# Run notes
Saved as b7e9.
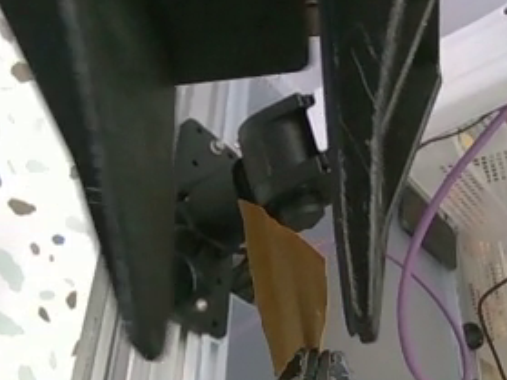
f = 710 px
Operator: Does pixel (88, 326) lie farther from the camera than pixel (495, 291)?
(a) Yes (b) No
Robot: b
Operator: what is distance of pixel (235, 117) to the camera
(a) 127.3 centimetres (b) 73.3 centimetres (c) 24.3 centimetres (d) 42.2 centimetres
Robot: b
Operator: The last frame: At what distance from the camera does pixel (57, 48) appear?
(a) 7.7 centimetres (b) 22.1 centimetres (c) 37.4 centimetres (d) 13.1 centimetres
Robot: d
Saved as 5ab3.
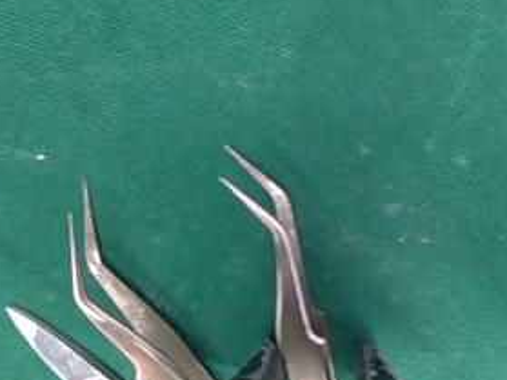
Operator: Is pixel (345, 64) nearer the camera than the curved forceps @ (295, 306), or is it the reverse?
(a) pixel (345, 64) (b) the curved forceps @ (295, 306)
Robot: a
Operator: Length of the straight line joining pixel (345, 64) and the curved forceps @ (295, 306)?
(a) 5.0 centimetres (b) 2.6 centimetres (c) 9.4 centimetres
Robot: a
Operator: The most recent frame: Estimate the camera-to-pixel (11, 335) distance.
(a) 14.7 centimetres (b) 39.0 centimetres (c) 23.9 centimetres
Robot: a
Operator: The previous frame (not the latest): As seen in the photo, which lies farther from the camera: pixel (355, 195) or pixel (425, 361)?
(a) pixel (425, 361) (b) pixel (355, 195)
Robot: a
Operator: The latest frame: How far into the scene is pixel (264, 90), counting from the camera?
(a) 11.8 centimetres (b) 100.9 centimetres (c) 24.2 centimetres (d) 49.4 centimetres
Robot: a
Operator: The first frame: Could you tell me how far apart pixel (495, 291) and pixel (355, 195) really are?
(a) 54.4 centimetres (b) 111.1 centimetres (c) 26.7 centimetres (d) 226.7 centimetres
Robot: b
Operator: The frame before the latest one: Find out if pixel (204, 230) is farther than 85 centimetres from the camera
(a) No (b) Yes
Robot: a
